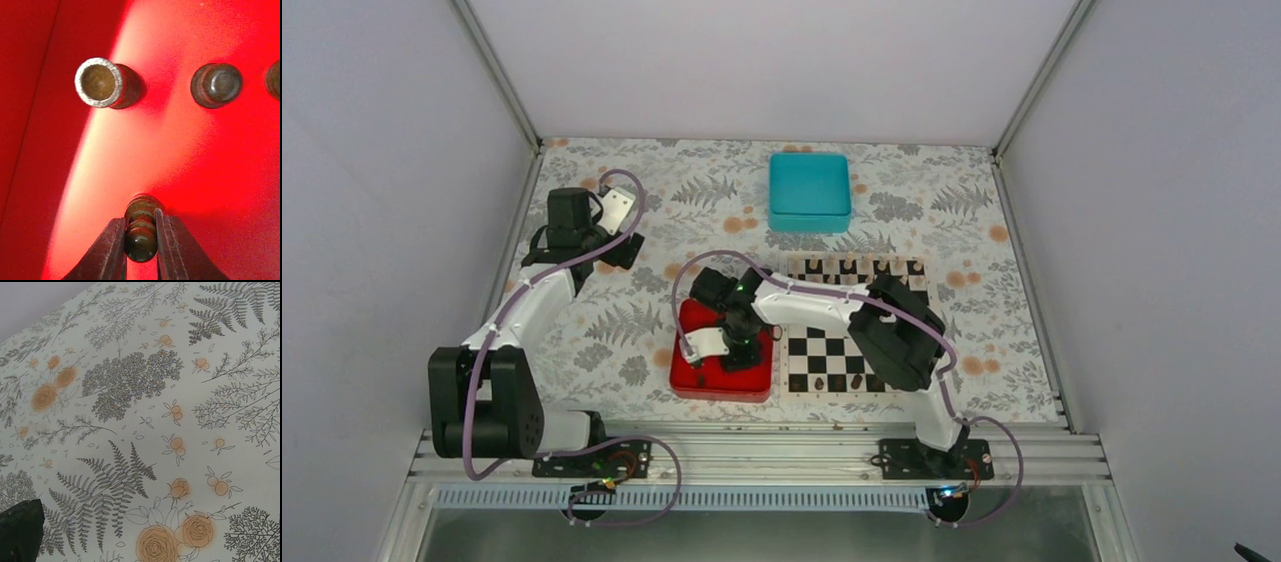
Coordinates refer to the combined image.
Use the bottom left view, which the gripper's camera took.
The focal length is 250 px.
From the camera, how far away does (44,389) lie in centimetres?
35.1

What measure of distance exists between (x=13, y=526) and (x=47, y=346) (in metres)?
0.346

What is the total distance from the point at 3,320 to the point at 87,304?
0.141 metres

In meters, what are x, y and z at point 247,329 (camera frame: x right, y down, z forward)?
(0.118, -0.101, 0.267)

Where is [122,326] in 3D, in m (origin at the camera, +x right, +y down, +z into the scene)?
(-0.023, -0.128, 0.339)

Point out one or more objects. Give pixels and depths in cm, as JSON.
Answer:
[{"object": "flowered tablecloth", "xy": [234, 399], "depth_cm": 24.6}]

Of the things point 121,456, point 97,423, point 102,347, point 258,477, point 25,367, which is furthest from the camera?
point 25,367

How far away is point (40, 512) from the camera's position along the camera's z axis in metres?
0.097

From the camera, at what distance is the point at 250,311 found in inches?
10.79

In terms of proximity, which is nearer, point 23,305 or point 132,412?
point 132,412

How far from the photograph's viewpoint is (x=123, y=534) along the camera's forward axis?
24.1cm

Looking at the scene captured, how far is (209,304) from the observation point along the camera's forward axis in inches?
11.75

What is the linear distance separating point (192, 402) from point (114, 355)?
0.126 meters

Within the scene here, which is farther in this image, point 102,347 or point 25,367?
point 25,367

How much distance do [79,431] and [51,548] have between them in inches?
5.00

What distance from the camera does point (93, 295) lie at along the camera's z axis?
1.261 feet

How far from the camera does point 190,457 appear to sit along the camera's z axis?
0.243 metres

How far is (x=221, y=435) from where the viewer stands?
239mm
